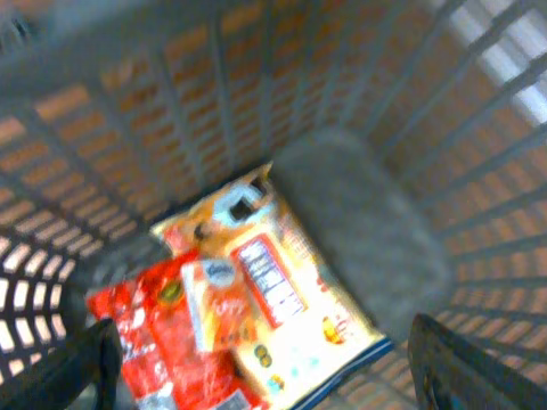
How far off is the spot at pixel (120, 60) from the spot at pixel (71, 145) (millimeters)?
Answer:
They're about 64 mm apart.
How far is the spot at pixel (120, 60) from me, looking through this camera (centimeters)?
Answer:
I'd estimate 18.8 cm.
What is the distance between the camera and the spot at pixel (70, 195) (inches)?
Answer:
Maybe 10.2 in.
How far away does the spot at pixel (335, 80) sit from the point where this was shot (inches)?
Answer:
That's 13.1 in.
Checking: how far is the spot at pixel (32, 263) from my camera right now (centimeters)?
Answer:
I'd estimate 29.5 cm.
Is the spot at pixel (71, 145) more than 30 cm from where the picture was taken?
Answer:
no
